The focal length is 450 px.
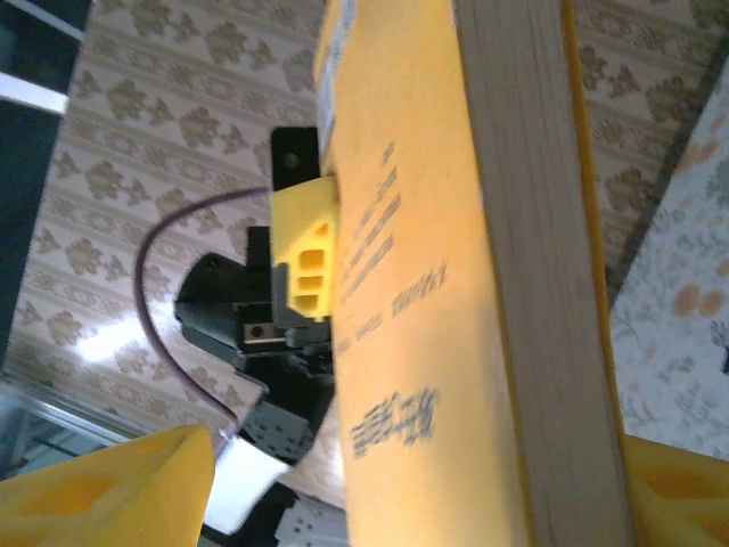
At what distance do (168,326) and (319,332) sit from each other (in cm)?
66.9

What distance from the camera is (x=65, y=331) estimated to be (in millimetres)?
803

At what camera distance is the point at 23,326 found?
0.811 m

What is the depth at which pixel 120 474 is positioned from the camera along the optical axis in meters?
0.070

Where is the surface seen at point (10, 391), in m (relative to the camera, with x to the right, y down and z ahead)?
(-0.650, 0.215, 0.800)

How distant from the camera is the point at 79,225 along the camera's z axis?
77.6cm

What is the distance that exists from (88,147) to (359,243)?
815 mm

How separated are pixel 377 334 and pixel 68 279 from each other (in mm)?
867

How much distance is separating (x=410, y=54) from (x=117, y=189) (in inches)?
32.07

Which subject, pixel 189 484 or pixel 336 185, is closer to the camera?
pixel 189 484

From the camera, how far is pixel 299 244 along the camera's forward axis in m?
0.171

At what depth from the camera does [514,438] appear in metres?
0.053

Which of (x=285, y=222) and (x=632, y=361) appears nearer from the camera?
(x=285, y=222)

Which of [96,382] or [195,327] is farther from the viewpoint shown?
[96,382]

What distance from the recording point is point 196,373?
2.580 ft

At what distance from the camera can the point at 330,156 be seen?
0.175 m

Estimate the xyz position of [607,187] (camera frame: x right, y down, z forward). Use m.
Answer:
(0.369, -0.132, 0.679)

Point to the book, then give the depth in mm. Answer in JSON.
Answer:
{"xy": [432, 341], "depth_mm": 75}
